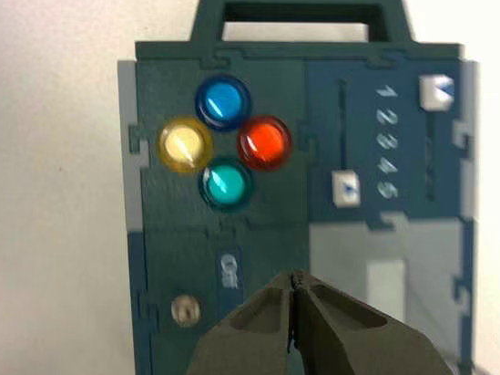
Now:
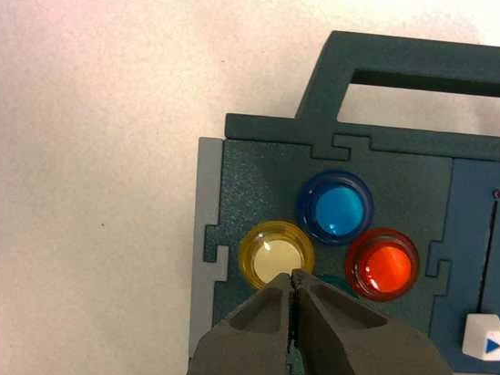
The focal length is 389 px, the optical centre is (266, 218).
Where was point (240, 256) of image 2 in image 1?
[157, 147]
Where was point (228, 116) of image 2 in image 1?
[136, 43]
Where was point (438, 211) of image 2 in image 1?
[300, 99]
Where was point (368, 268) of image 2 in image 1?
[254, 146]
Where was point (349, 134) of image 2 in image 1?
[226, 48]
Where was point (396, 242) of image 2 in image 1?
[272, 124]
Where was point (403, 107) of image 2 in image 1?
hidden
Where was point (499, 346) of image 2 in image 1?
[357, 192]
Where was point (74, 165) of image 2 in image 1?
[32, 122]
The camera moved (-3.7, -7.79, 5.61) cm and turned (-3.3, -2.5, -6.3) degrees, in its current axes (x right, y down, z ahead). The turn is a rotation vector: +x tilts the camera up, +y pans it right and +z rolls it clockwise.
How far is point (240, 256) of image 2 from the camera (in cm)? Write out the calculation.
In image 1: (157, 147)
Lens distortion: small
Without the rotation = (157, 147) rotated by (3.3, 2.5, 6.3) degrees = (183, 114)
Shift in y = 114 - 256 = -142 px
Pixels from centre = 114 - 218 = -104 px
Depth = (focal length × move down - pixels from centre × move ahead) / shift = (389 × (-7.79) - (-104) × 5.61) / (-142) = (-3030.31 - (-583.44)) / (-142) = -2446.87 / (-142) = 17.2 cm
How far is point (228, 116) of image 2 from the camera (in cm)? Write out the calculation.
In image 1: (136, 43)
Lens distortion: small
Without the rotation = (136, 43) rotated by (3.3, 2.5, 6.3) degrees = (173, 5)
Shift in y = 5 - 116 = -111 px
Pixels from centre = 5 - 218 = -213 px
Depth = (focal length × move down - pixels from centre × move ahead) / shift = (389 × (-7.79) - (-213) × 5.61) / (-111) = (-3030.31 - (-1194.93)) / (-111) = -1835.38 / (-111) = 16.5 cm
